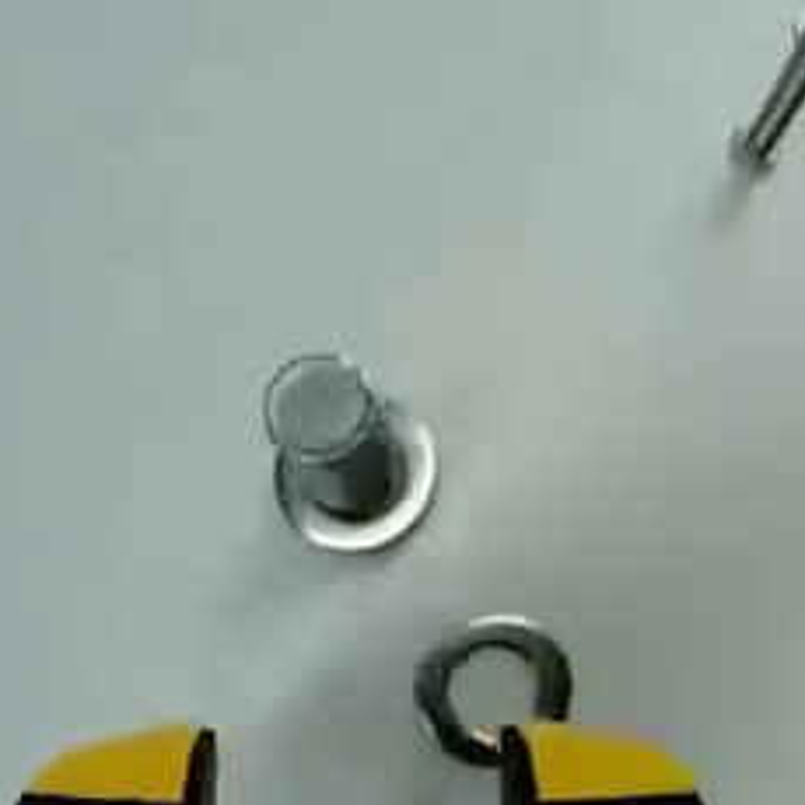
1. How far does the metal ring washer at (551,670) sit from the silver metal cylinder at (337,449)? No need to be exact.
3 inches
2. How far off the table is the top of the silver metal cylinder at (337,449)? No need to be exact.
3 inches
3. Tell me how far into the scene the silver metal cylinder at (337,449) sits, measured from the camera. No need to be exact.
5 inches
